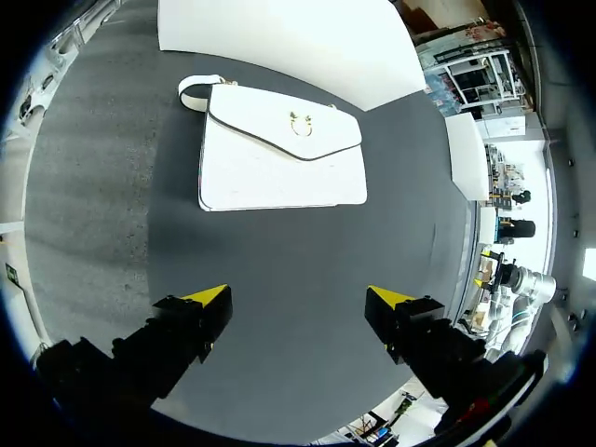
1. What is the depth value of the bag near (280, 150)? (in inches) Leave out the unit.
7
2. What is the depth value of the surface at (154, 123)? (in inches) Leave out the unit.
7
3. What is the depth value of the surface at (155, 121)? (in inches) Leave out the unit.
7
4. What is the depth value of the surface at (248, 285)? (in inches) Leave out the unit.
10
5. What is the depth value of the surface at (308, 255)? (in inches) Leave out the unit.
11
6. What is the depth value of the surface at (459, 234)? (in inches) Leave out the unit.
28
